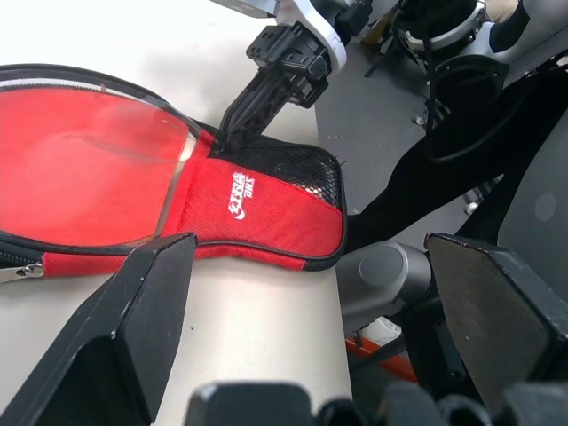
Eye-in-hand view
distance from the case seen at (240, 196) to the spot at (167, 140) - 6.7 centimetres
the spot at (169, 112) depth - 27.0 centimetres
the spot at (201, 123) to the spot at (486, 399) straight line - 26.7 centimetres
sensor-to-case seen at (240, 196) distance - 25.5 centimetres
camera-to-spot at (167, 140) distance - 25.5 centimetres
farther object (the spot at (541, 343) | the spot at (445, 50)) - the spot at (445, 50)
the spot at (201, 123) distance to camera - 28.8 centimetres
